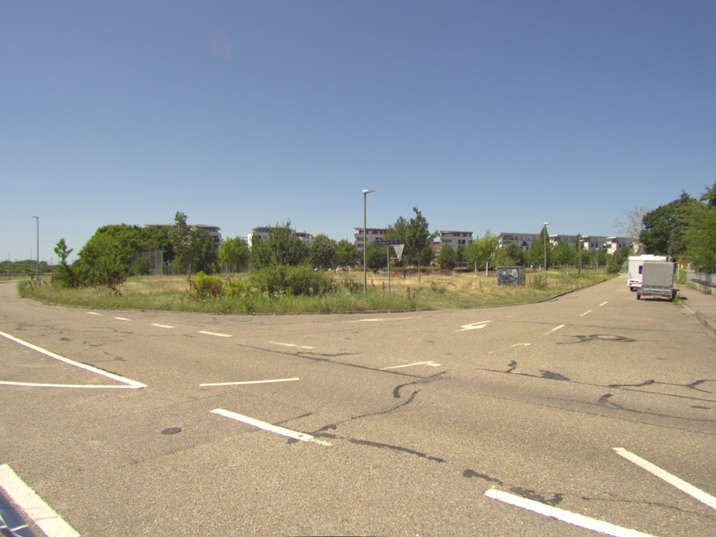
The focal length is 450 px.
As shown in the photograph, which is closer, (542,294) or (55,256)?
(542,294)

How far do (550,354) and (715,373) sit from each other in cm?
250

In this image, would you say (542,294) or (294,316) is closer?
(294,316)

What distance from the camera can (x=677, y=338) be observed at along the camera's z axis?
438 inches

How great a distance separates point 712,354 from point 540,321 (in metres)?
6.09

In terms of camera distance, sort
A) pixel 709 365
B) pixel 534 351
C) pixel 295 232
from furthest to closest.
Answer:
1. pixel 295 232
2. pixel 534 351
3. pixel 709 365

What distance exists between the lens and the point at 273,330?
13.8m

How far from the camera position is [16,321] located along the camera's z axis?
16.0 metres

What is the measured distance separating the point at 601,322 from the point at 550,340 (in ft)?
16.6

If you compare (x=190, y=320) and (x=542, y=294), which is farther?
(x=542, y=294)

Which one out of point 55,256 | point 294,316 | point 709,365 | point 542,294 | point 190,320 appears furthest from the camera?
point 55,256

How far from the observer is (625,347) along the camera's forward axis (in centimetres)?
988

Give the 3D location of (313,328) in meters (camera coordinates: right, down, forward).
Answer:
(-1.42, 1.87, 14.35)

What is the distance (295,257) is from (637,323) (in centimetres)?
1481

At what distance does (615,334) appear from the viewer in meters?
11.9

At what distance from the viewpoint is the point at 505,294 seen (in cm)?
2884

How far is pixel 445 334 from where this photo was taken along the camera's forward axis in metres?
12.1

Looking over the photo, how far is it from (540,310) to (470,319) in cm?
564

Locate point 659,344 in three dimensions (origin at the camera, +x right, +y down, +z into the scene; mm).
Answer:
(6635, 1627, 10167)

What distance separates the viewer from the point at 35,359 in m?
8.36

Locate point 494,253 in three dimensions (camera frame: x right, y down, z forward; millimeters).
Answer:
(19346, -2044, 64296)

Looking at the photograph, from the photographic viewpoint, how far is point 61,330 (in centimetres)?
1365

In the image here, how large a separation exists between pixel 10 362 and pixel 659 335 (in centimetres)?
1469
